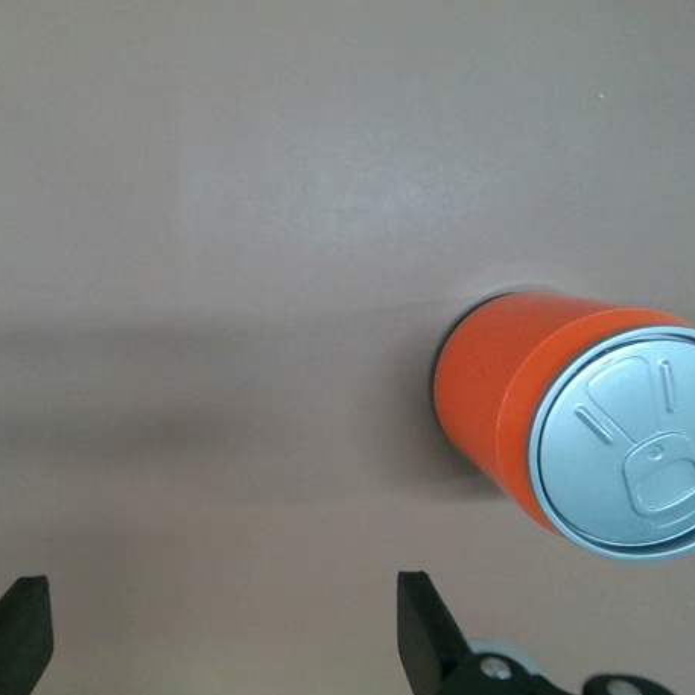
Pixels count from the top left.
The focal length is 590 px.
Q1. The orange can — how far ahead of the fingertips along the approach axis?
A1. around 22.6 cm

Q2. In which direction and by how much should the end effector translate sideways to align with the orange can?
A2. 23.7 cm right

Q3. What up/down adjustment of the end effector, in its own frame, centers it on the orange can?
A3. 0.5 cm up

